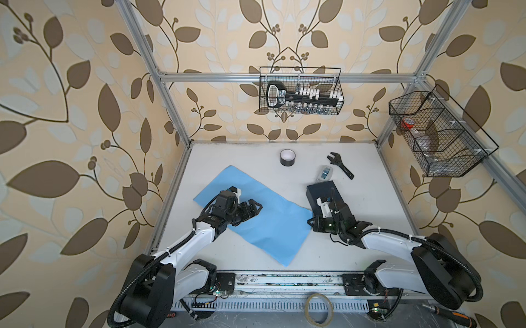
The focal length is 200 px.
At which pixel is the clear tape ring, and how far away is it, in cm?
(328, 302), 68.0 cm
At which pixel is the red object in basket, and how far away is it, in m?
(406, 124), 0.814 m
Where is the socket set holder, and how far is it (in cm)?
(303, 100), 85.8 cm
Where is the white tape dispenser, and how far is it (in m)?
(325, 174), 1.021 m
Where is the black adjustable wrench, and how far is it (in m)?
(337, 160), 1.127 m
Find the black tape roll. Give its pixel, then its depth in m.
(287, 156), 1.145 m
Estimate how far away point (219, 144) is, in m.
1.227
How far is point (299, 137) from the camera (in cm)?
123.9
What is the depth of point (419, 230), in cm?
93.9
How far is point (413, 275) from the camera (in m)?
0.509
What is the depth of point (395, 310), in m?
0.695
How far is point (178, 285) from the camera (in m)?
0.508
